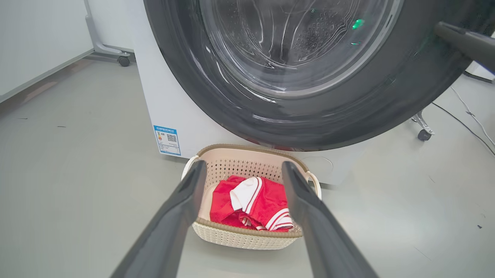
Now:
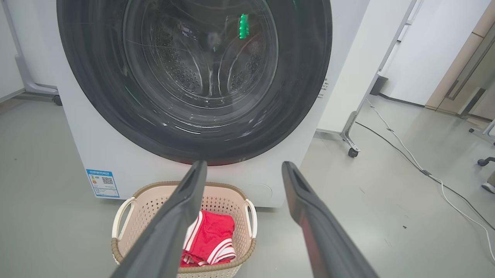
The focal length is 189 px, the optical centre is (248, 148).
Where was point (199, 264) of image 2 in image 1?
[257, 228]
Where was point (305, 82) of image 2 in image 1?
[409, 37]
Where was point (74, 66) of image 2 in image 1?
[148, 16]
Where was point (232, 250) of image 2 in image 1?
[291, 220]
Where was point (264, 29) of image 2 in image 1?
out of view
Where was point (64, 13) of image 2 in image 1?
out of view
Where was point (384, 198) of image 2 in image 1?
[458, 191]
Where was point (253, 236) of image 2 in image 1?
hidden
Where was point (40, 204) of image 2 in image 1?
[114, 155]
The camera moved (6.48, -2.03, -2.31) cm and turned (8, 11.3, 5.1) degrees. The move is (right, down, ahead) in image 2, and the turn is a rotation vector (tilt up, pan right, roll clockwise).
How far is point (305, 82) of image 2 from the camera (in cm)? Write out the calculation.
Same point in image 1: (409, 37)
Lens distortion: too large to triangulate
Depth ~ 37.8 cm
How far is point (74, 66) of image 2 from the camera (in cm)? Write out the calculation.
Same point in image 1: (148, 16)
Lens distortion: too large to triangulate
Depth ~ 34.0 cm
